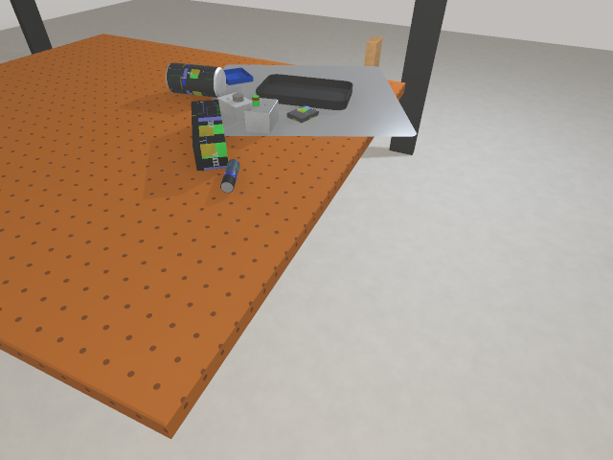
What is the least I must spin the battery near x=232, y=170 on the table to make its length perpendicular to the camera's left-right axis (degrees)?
0°.

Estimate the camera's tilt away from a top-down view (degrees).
50°.

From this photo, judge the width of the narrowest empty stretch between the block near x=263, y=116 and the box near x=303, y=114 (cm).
2 centimeters.

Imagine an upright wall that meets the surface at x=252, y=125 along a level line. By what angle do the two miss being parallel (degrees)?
0°.

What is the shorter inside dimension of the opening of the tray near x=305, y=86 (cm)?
13 centimeters.

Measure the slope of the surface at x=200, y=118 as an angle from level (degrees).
0°.

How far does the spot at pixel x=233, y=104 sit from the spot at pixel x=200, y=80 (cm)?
13 centimeters.

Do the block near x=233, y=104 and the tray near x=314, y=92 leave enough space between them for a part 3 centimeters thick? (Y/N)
Y.

